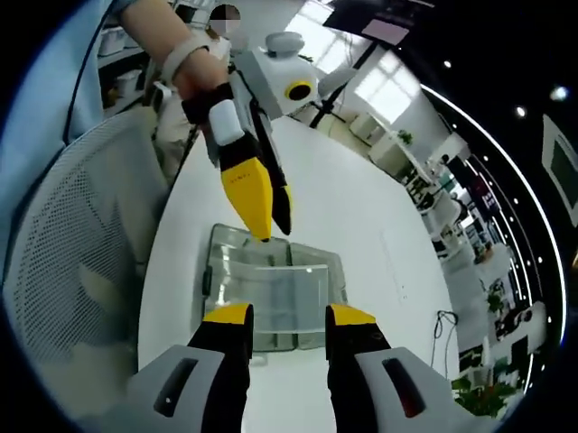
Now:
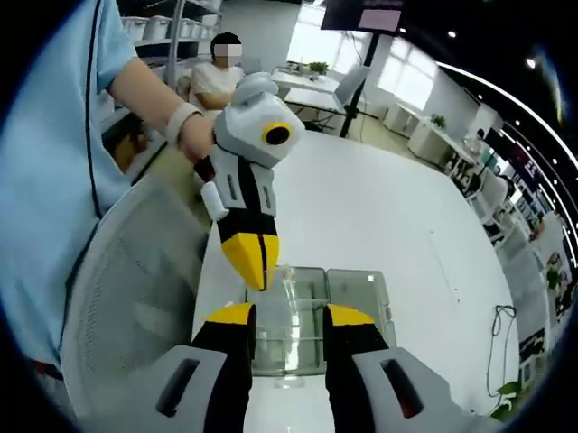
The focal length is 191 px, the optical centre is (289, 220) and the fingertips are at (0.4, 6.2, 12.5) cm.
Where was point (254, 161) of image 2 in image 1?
[261, 109]
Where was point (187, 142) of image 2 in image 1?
[192, 70]
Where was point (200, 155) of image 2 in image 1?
[211, 84]
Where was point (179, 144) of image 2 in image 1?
[176, 75]
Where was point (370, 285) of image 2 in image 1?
[328, 265]
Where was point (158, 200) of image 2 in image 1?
[132, 139]
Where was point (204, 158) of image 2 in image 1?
[218, 86]
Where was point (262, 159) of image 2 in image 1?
[270, 108]
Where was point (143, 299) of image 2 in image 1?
[89, 257]
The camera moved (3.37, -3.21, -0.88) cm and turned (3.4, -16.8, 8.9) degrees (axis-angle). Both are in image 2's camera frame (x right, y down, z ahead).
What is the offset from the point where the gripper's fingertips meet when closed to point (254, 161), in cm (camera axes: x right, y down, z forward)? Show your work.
In image 1: (261, 109)
Lens distortion: too large to triangulate
Estimated depth ≈ 19.0 cm
Right of the camera ≈ -3.7 cm
Down from the camera ≈ -6.1 cm
Offset = (right, down, depth) - fingertips = (-3.7, -6.1, 19.0) - (0.4, 6.2, 12.5) = (-4.1, -12.3, 6.5) cm
Between the fingers? no
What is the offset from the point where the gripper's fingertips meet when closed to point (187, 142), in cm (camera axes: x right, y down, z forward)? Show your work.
In image 1: (192, 70)
Lens distortion: too large to triangulate
Estimated depth ≈ 18.1 cm
Right of the camera ≈ -11.6 cm
Down from the camera ≈ -8.9 cm
Offset = (right, down, depth) - fingertips = (-11.6, -8.9, 18.1) - (0.4, 6.2, 12.5) = (-12.0, -15.1, 5.6) cm
Between the fingers? no
